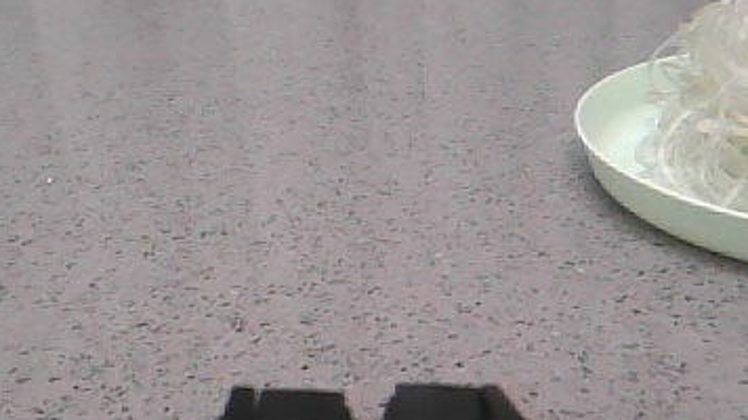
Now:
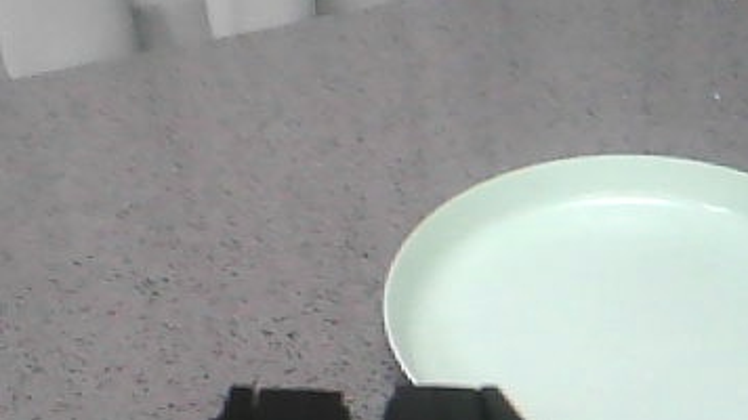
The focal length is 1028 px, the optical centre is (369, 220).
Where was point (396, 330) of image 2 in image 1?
[586, 133]
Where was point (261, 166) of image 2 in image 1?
[454, 52]
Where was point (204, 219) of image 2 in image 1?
[393, 77]
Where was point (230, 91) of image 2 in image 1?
[429, 8]
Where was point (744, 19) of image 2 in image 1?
out of view
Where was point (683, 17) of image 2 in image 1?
out of view
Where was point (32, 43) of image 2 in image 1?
out of view
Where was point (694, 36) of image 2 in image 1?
out of view
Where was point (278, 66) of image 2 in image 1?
out of view
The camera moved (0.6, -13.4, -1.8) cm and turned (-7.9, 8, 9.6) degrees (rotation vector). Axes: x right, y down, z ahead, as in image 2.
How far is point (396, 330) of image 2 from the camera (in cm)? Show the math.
Same point in image 1: (586, 133)
Lens distortion: small
Without the rotation = (586, 133) rotated by (7.9, -8, -9.6) degrees = (414, -32)
Parallax in y = -32 - 330 = -362 px
Pixels from centre = -32 - 220 = -252 px
Depth = (focal length * move down - pixels from centre * move ahead) / parallax = (1028 * (-13.4) - (-252) * (-1.8)) / (-362) = (-13775.2 - 453.6) / (-362) = -14228.8 / (-362) = 39.3 cm
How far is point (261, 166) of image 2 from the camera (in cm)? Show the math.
Same point in image 1: (454, 52)
Lens distortion: small
Without the rotation = (454, 52) rotated by (7.9, -8, -9.6) degrees = (269, -98)
Parallax in y = -98 - 166 = -264 px
Pixels from centre = -98 - 220 = -318 px
Depth = (focal length * move down - pixels from centre * move ahead) / parallax = (1028 * (-13.4) - (-318) * (-1.8)) / (-264) = (-13775.2 - 572.4) / (-264) = -14347.6 / (-264) = 54.3 cm
